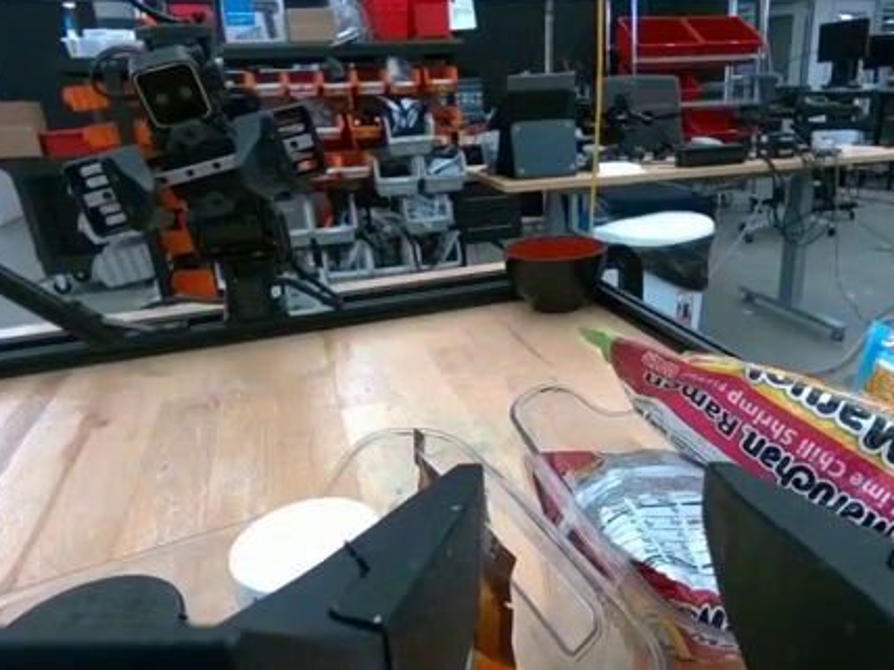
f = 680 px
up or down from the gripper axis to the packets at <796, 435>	down
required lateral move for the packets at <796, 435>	right
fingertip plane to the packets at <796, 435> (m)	0.09
